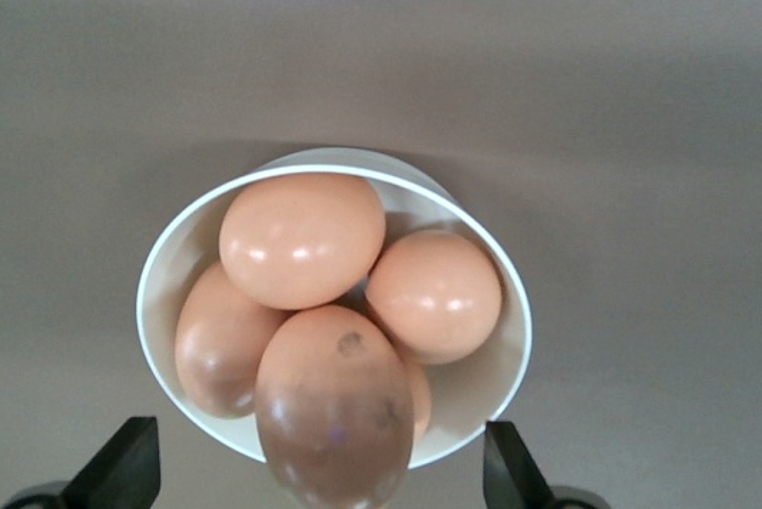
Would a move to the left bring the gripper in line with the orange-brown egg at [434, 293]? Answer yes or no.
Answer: no
